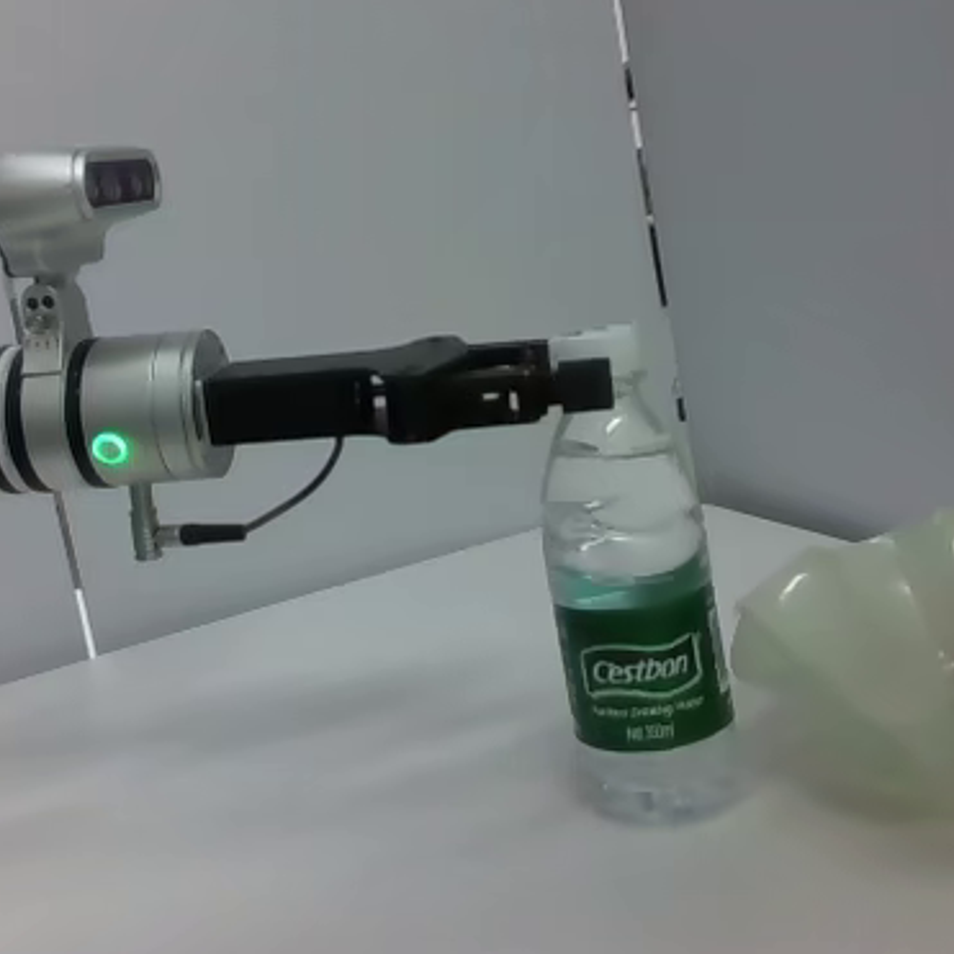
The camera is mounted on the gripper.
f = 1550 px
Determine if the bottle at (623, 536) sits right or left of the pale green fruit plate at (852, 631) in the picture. left
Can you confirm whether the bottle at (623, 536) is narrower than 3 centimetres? no
